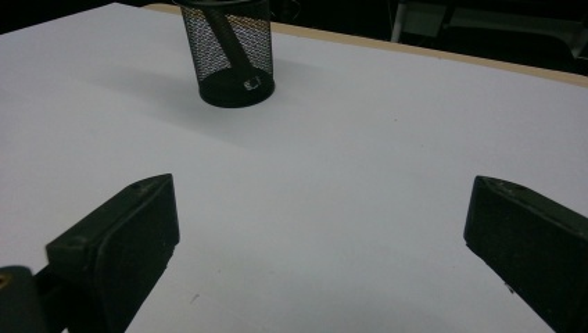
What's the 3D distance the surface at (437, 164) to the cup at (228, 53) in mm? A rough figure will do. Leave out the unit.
202
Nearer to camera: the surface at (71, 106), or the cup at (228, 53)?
cup at (228, 53)
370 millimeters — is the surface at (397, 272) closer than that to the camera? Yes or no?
yes
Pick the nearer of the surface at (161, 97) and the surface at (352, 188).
surface at (352, 188)
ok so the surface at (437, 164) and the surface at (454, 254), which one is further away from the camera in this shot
surface at (437, 164)
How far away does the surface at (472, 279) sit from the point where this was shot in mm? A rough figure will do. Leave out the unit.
170
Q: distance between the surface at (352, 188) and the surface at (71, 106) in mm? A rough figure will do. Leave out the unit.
298
